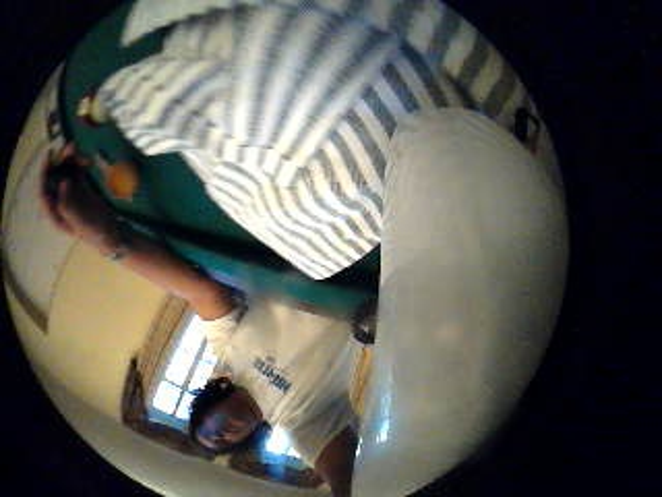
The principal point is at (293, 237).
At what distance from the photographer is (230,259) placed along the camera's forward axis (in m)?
0.212

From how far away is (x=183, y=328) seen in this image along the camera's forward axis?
1.603m

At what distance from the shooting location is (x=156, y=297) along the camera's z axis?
1583 millimetres

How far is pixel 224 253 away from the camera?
0.715ft

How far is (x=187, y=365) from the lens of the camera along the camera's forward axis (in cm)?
160.0

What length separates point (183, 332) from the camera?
1.589 m

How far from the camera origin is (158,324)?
1439 mm

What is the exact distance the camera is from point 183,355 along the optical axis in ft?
5.319

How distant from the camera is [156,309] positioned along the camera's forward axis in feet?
5.025
